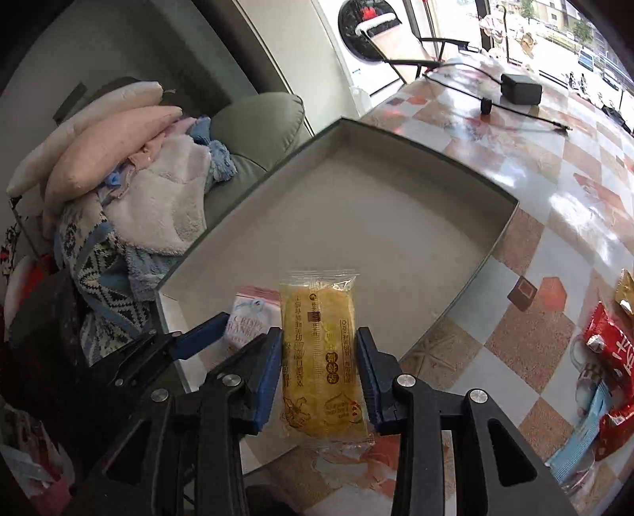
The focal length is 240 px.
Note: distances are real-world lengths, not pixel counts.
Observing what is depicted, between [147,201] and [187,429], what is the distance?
0.53m

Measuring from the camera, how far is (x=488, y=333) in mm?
139

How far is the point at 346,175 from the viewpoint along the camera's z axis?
24.1 centimetres

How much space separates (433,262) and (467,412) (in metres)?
0.13

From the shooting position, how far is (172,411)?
2.39 inches

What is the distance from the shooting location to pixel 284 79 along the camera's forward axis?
658 millimetres

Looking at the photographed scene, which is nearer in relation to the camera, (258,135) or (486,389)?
(486,389)

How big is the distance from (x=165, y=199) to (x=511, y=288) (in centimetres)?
61.2

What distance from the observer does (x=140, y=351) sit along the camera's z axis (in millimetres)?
144

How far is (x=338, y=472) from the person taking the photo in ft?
0.43

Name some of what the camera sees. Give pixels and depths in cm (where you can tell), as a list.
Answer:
- checkered table [555, 191]
- yellow cake packet [321, 357]: 11.1 cm

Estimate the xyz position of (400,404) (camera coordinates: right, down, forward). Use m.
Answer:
(0.028, 0.045, 0.071)

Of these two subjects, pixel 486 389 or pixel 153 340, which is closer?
pixel 486 389

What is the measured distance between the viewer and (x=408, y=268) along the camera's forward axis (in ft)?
0.59

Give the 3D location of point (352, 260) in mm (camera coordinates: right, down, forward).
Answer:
(28, -9, 199)

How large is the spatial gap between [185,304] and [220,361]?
0.291 ft

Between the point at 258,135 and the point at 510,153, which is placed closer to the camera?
the point at 510,153

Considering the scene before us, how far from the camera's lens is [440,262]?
172 millimetres
